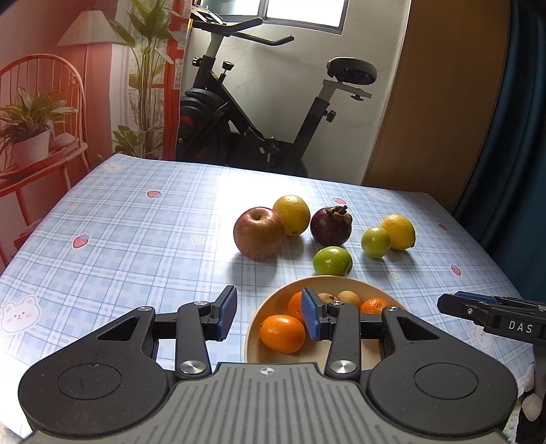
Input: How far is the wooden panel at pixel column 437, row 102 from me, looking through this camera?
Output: 19.8 inches
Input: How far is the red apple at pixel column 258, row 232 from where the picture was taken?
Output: 11.1 inches
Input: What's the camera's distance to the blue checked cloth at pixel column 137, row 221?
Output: 12.9 inches
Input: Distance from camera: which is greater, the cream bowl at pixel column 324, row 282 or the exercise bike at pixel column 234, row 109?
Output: the exercise bike
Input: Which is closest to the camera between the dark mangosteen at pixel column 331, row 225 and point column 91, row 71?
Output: the dark mangosteen at pixel column 331, row 225
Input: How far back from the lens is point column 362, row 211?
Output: 18.4 inches
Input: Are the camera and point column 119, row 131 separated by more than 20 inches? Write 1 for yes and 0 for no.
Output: 1
